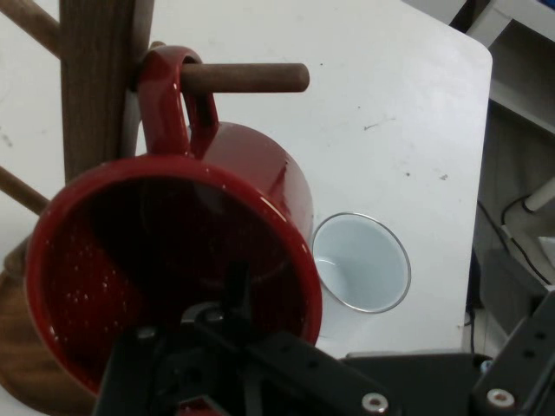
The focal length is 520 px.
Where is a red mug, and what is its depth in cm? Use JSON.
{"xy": [173, 260], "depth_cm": 24.6}
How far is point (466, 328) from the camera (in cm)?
116.5
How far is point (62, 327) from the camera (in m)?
0.188
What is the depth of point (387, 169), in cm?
57.7
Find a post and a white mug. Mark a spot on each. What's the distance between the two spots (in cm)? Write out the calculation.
Post: at (96, 86), depth ~ 17.5 cm
White mug: at (359, 260), depth ~ 46.2 cm
Gap across the image ~ 15.8 cm
Depth gap = 46.2 - 17.5 = 28.7 cm
Total distance = sqrt(gap across the image**2 + depth gap**2) = sqrt(15.8**2 + 28.7**2) = 32.8 cm
